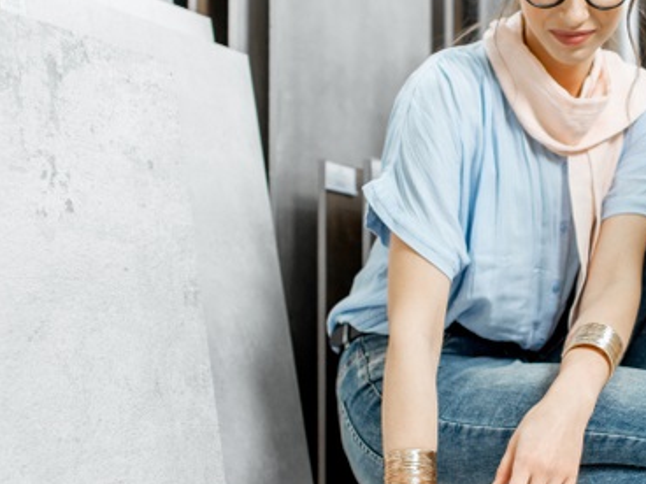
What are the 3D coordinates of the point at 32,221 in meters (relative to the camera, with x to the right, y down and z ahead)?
(-0.27, -0.02, 1.43)

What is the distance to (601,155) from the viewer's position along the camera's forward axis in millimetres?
1757

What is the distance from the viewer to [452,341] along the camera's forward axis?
181cm

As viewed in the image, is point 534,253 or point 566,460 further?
point 534,253

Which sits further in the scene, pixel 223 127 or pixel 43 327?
pixel 223 127

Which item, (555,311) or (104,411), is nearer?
(104,411)

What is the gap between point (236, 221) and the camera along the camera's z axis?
74.6 inches

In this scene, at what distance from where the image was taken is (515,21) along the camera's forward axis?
1.84m

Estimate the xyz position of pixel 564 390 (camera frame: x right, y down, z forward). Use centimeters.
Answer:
(26, 16, 152)

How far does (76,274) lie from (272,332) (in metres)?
0.52

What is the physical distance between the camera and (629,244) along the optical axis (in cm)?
170

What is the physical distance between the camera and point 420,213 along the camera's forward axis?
1.61 m

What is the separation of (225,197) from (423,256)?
1.27 ft

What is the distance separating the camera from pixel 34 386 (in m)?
1.38

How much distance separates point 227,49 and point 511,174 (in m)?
0.44

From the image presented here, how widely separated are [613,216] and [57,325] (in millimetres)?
687

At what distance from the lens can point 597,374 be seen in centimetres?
155

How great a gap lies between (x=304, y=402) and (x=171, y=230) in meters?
0.56

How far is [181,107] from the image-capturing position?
1824mm

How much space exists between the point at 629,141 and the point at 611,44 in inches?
10.4

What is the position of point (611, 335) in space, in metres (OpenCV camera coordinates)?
(0.32, 0.11, 1.60)
